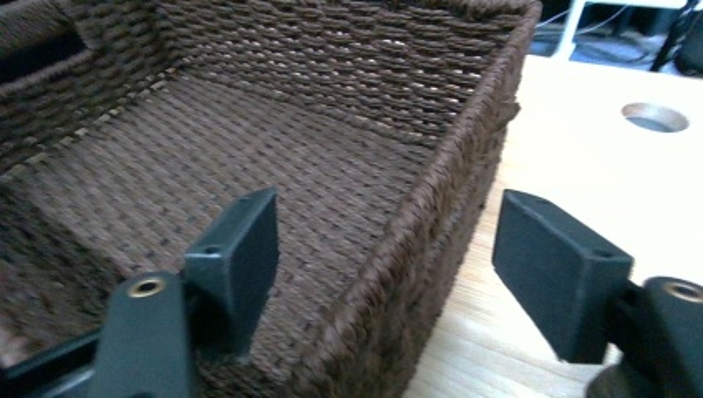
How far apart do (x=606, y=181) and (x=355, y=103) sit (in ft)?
0.674

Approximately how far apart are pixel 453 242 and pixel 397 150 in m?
0.147

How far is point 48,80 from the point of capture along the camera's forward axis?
312mm

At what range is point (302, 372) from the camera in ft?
0.234

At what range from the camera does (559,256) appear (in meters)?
0.077

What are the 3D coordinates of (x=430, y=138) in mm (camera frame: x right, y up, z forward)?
(66, 51, 298)

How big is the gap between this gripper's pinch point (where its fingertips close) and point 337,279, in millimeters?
115

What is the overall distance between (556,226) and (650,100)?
35.2cm

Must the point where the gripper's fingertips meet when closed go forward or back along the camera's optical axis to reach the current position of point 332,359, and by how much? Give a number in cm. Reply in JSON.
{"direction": "back", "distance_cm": 3.9}

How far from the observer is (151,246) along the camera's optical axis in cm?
25.3

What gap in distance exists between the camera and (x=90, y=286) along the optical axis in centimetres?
23.5

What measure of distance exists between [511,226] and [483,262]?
5.42 inches

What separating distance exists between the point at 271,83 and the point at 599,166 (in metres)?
0.301

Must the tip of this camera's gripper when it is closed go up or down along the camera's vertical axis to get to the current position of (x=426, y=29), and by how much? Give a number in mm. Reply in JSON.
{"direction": "up", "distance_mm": 123}

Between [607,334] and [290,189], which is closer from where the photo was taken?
[607,334]

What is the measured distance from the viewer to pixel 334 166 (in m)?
0.293

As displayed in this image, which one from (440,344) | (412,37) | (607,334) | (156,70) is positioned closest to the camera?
(607,334)

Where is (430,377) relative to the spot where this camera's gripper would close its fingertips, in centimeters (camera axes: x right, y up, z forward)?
(3.1, -8.1, 6.8)

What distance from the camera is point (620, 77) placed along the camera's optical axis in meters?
0.361

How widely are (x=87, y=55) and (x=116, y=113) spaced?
0.198 ft

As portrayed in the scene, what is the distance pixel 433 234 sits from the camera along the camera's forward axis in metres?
0.114

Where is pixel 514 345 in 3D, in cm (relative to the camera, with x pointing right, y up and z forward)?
(8.6, -7.6, 18.7)

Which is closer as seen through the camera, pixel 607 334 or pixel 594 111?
pixel 607 334

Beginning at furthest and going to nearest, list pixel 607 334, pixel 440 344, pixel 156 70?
pixel 156 70, pixel 440 344, pixel 607 334

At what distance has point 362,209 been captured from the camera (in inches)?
10.12

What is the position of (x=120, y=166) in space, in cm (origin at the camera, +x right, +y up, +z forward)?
(-20.6, 3.0, 32.0)

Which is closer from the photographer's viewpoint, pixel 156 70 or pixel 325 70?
pixel 325 70
